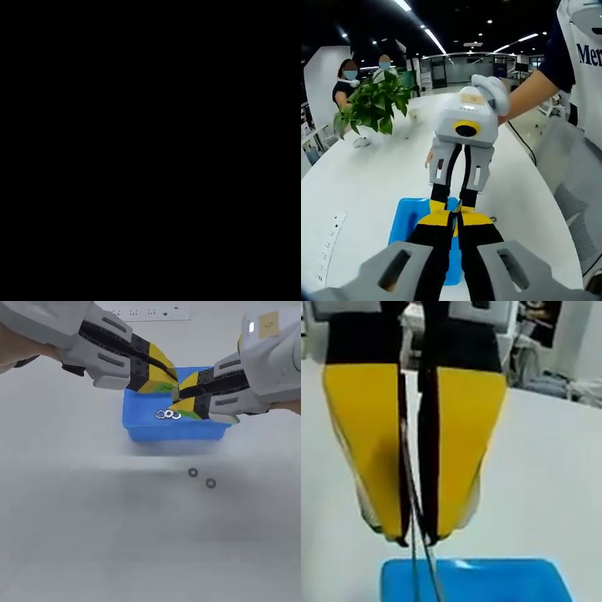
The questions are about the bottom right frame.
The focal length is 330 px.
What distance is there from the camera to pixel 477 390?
93mm

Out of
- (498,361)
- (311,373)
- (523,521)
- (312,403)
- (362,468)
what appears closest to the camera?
(362,468)

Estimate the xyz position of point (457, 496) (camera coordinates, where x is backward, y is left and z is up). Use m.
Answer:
(-0.084, -0.002, -0.012)

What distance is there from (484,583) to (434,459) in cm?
16.3

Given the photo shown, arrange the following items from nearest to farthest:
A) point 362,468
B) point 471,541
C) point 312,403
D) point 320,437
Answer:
point 362,468, point 471,541, point 320,437, point 312,403

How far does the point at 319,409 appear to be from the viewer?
483 millimetres

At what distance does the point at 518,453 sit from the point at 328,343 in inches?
16.98

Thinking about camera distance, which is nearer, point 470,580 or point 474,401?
point 474,401

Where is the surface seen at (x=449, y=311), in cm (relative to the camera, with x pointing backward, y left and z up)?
(-10.5, 0.0, 4.8)

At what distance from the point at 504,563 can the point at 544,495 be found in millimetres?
209

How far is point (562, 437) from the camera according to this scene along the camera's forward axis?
60.6cm

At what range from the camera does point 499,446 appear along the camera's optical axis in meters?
0.501

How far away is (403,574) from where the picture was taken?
189mm

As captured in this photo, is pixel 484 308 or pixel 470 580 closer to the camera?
pixel 484 308

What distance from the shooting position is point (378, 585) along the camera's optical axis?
0.760ft

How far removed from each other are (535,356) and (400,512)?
2.573m

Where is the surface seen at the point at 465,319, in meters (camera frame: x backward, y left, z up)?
(-0.105, -0.005, 0.045)

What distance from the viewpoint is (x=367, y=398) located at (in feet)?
0.277

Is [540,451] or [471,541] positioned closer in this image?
[471,541]

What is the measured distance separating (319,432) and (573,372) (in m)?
4.506

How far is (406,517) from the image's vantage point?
8.1cm

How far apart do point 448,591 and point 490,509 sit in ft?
0.500

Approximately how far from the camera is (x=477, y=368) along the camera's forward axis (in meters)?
0.096
